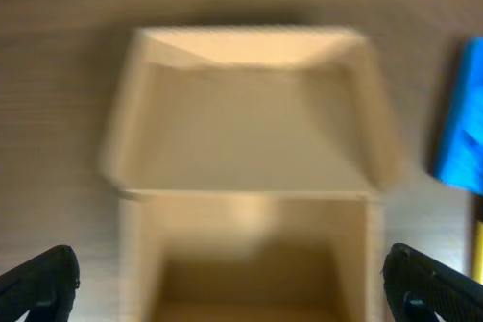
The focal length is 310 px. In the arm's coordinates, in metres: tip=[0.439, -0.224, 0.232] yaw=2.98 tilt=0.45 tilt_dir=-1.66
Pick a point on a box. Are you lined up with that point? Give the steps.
Box: at (251, 158)
Going straight down, the gripper lands at: (240, 194)
Error right in the picture ~ 0.009 m
Error up in the picture ~ 0.027 m
Picture right, in the arm's axes = (cos(yaw), sin(yaw)) = (cos(2.98), sin(2.98)) = (-0.987, 0.161)
Picture up, in the arm's axes = (-sin(yaw), cos(yaw)) = (-0.161, -0.987)
Move = error right * picture right + error up * picture up = 0.009 * (-0.987, 0.161) + 0.027 * (-0.161, -0.987) = (-0.013, -0.025) m
New position = tip + move = (0.439, -0.224) + (-0.013, -0.025) = (0.426, -0.249) m
Distance to move = sqrt((-0.013)**2 + (-0.025)**2) = 0.028 m
Lined up (within 0.02 m)? 0.028 >= 0.02, so no
